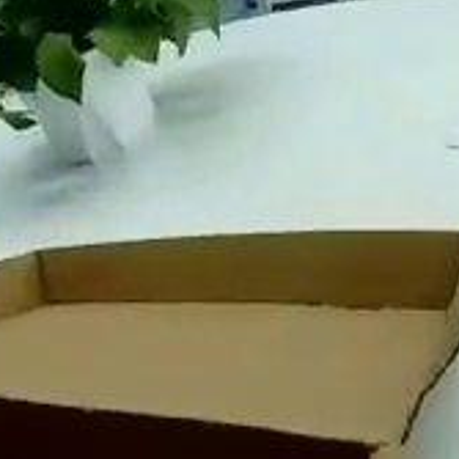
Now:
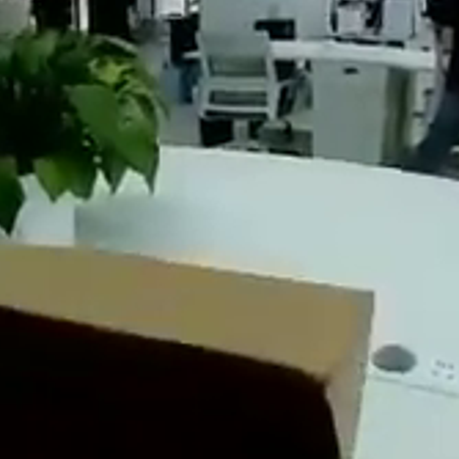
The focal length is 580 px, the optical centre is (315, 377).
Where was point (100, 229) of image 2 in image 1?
[176, 94]
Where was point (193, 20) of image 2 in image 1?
out of view
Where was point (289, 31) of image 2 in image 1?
out of view
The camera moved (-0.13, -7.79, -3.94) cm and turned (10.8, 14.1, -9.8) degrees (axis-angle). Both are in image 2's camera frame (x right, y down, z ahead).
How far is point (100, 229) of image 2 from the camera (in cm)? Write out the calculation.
In image 1: (176, 94)
Lens distortion: too large to triangulate
Depth by eye ~ 73.5 cm
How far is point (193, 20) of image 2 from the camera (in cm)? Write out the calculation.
In image 1: out of view, so can't triangulate
Depth by eye ~ 476.1 cm
